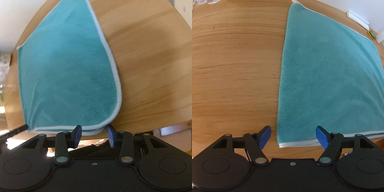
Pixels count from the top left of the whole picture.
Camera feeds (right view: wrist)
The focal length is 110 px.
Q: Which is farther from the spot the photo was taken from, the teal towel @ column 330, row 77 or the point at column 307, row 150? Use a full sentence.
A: Of the teal towel @ column 330, row 77 and the point at column 307, row 150, the one with the larger depth is the teal towel @ column 330, row 77.
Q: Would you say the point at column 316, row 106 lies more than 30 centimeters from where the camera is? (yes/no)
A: no
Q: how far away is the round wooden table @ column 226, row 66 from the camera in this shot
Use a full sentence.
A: Judging by eye, the round wooden table @ column 226, row 66 is 17.7 centimeters from the camera.
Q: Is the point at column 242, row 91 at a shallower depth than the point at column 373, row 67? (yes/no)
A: yes
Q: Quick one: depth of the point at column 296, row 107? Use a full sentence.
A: The point at column 296, row 107 sits 18.3 centimeters from the camera.
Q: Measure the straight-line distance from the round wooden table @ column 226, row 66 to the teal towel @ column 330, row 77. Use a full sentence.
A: The distance from the round wooden table @ column 226, row 66 to the teal towel @ column 330, row 77 is 20.3 centimeters.
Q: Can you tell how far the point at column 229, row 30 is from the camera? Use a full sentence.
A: From the lens, the point at column 229, row 30 is about 19.5 centimeters away.
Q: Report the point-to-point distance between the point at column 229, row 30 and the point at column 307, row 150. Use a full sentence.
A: Between the point at column 229, row 30 and the point at column 307, row 150, the distance is 30.0 centimeters.
